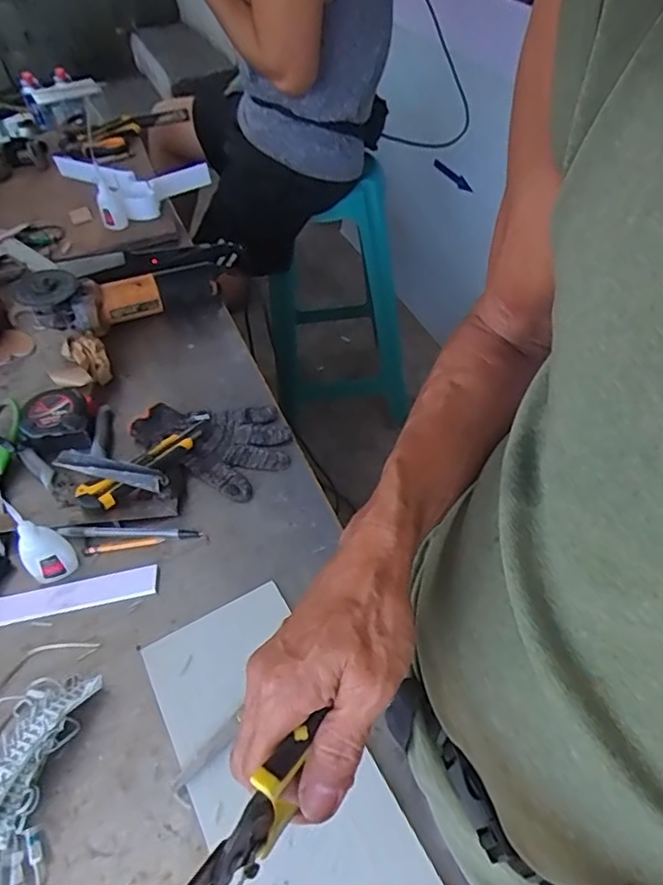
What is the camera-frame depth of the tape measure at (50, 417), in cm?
73.4
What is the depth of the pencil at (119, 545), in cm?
62.7
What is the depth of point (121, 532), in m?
0.626
